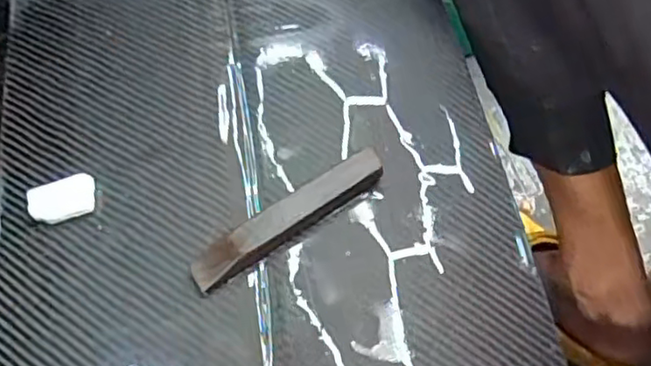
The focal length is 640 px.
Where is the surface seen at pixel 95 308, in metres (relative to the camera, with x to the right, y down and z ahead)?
(-0.146, 0.080, 0.409)

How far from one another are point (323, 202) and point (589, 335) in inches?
12.99

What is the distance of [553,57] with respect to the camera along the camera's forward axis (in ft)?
1.641

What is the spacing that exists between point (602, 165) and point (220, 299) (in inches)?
13.58

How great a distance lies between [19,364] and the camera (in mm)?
402

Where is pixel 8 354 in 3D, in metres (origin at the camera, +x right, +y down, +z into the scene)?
(-0.201, 0.109, 0.407)

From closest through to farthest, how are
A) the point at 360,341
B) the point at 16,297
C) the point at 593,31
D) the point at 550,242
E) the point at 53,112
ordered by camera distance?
1. the point at 360,341
2. the point at 16,297
3. the point at 593,31
4. the point at 53,112
5. the point at 550,242

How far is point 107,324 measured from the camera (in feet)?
1.319

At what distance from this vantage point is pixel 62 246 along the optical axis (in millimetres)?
434

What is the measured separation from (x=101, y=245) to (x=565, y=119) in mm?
373

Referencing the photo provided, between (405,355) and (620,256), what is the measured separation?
28.1 cm

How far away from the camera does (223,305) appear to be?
0.399 m

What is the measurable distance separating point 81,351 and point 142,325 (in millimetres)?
40

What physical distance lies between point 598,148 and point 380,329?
0.894 ft

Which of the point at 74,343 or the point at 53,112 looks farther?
the point at 53,112

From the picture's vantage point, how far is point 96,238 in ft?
1.413

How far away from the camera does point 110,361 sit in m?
0.390

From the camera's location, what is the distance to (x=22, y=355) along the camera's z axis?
40.5cm

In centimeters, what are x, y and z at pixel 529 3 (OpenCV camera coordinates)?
(15.1, -13.3, 47.5)

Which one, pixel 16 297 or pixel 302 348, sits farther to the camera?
pixel 16 297

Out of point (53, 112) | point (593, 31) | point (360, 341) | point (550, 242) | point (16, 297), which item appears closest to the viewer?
point (360, 341)

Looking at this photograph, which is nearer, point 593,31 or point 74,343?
point 74,343

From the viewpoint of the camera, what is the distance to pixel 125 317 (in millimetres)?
403
